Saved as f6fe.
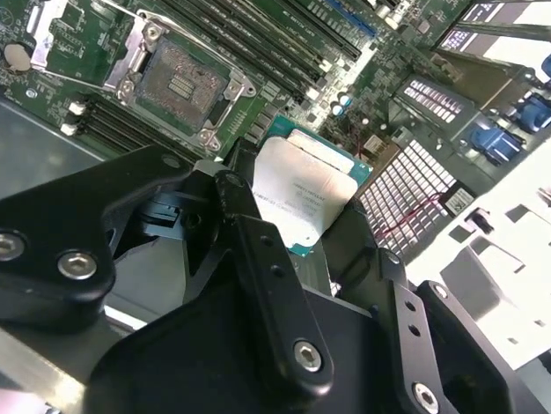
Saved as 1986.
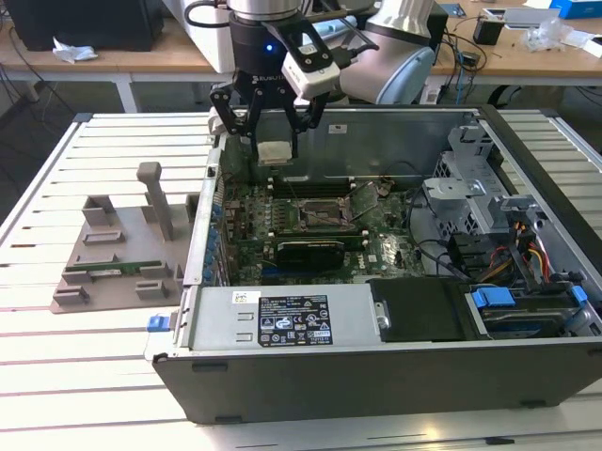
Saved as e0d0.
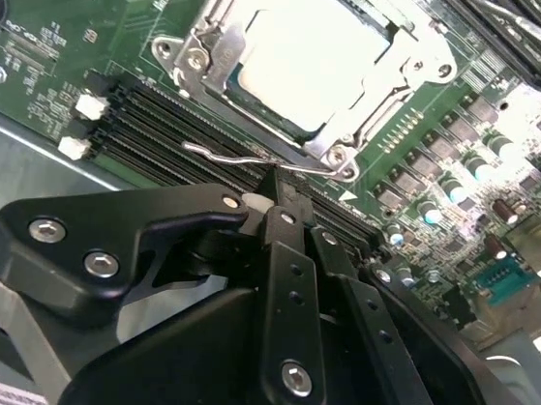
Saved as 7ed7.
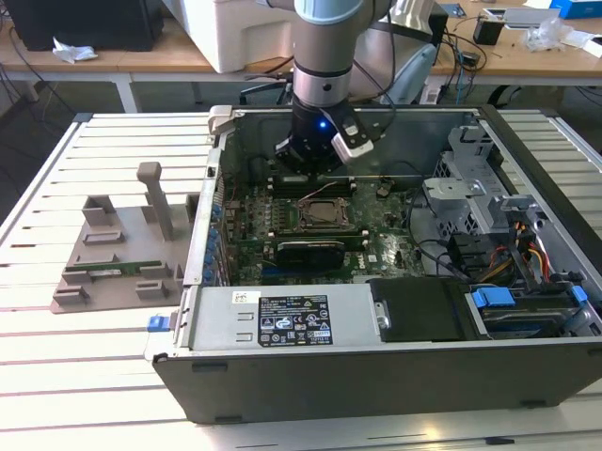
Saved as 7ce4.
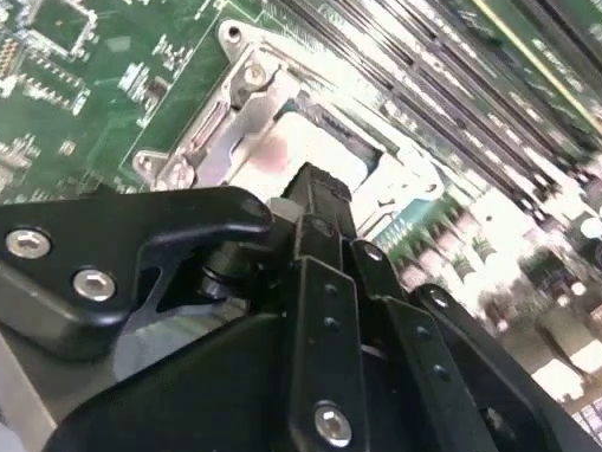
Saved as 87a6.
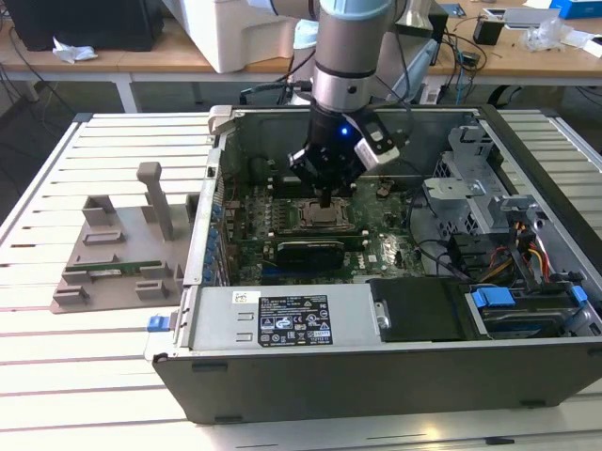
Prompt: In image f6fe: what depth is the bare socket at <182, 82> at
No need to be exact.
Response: That's 27 cm.

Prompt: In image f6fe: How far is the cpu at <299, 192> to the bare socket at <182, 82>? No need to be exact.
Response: ~18 cm

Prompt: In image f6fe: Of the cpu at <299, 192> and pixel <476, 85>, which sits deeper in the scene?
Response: Pixel <476, 85> is more distant.

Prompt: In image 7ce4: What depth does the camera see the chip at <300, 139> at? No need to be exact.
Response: The depth is 17 cm.

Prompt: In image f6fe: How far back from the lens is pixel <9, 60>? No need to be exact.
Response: About 26 cm from the camera.

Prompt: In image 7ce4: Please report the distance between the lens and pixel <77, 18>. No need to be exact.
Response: 14 cm or so.

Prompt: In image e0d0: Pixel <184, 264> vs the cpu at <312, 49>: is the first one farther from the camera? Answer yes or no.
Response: no

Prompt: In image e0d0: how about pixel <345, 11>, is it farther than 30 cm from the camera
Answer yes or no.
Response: no

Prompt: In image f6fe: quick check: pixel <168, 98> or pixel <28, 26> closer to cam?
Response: Pixel <28, 26> is closer to the camera.

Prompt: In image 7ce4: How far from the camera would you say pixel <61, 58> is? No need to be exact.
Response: Depth: 15 cm.

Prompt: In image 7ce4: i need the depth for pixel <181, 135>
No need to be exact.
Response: I'd estimate 17 cm.

